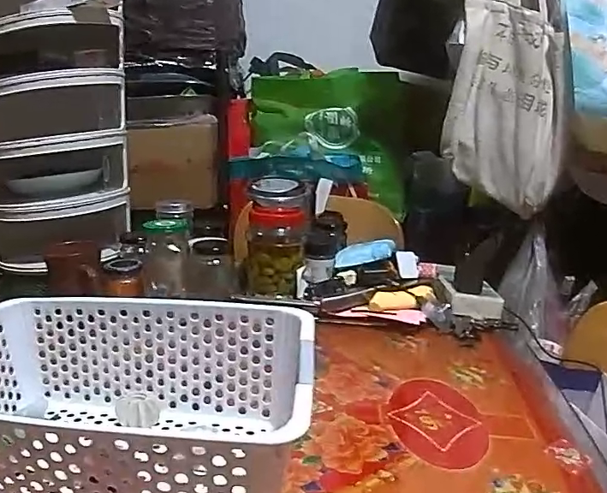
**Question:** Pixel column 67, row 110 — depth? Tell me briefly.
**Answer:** The depth is 73.3 cm.

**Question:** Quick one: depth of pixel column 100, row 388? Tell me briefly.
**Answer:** Its depth is about 48.8 cm.

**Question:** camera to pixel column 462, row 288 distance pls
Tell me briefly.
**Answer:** Close to 86.7 cm.

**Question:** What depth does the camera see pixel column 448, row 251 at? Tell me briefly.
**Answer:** Somewhere near 133.6 cm.

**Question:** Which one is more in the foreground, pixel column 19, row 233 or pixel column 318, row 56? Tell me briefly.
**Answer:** Pixel column 19, row 233 is the nearer one.

